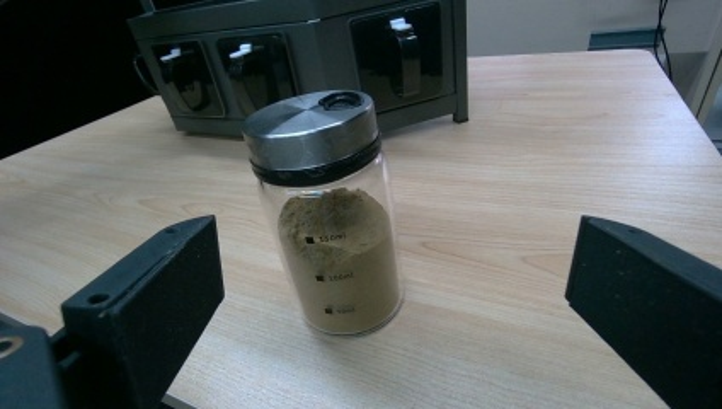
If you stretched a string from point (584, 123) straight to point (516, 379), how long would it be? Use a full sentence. The direct distance between point (584, 123) and point (516, 379) works out to 273mm.
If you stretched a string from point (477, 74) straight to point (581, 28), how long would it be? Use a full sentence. The direct distance between point (477, 74) and point (581, 28) works out to 1243mm.
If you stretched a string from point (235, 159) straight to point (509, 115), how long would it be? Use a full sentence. The direct distance between point (235, 159) and point (509, 115) works out to 289mm.
